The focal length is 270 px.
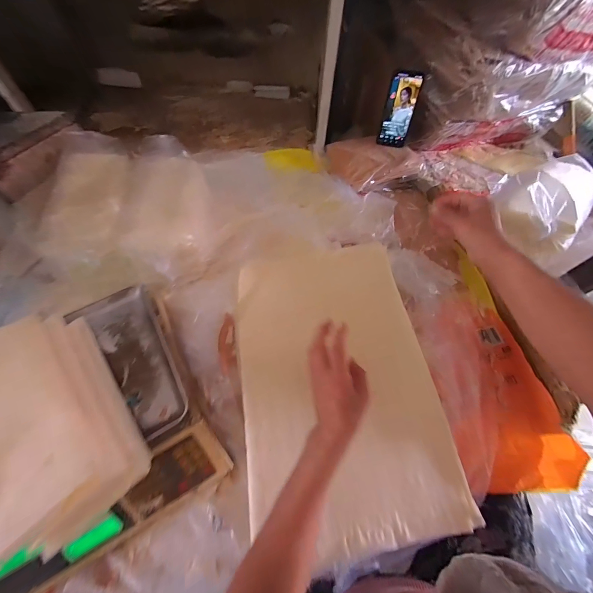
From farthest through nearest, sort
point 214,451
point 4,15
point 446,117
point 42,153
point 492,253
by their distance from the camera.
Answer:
point 4,15 → point 446,117 → point 42,153 → point 214,451 → point 492,253

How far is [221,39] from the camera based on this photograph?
880mm

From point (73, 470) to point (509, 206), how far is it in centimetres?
72.2

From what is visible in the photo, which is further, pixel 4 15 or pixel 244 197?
pixel 4 15

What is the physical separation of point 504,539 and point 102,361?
0.667 m

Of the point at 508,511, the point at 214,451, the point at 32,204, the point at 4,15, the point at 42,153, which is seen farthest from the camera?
the point at 4,15

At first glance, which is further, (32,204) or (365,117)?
(365,117)

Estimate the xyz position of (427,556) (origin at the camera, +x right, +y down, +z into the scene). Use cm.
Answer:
(22.7, 45.0, 46.7)

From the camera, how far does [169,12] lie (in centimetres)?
82.5

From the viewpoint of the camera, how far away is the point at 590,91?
768 mm

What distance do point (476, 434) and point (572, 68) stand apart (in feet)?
2.808

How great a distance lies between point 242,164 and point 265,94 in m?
0.470

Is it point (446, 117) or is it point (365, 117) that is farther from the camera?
point (365, 117)

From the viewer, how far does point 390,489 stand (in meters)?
0.421

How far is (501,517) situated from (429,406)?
20.1cm

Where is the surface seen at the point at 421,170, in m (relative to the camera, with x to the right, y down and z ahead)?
(0.329, -0.331, 0.711)

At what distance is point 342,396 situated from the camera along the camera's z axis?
33.4 cm

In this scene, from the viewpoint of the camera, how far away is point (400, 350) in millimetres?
503

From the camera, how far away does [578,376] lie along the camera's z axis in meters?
0.284

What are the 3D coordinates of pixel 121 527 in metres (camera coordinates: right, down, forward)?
(-0.232, 0.306, 0.358)

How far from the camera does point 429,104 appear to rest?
678mm

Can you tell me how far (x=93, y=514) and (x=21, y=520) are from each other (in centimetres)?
5.7

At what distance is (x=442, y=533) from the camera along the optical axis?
38.9 cm
